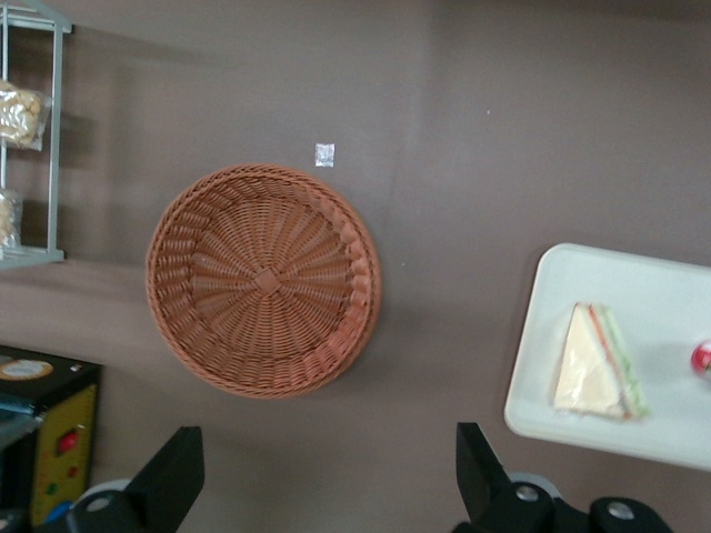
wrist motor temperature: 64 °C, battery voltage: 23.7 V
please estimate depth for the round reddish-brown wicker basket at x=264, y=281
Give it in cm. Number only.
57.4
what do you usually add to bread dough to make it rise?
yeast
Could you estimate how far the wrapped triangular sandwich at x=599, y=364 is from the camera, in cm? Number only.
57.5
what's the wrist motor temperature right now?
64 °c
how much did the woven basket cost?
i can't tell its price from a photo.
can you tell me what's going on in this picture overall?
a brown woven basket sits empty on a plain greyish-brown surface, with a white tray holding a sandwich and a small red and white item on the right. on the left there's a pale metal rack with clear bags of food, and a black and yellow box with a red switch below it. two black gripper fingers poke in from the bottom.
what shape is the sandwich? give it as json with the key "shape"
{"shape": "triangle"}
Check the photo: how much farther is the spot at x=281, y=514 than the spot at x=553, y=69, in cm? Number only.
9.2
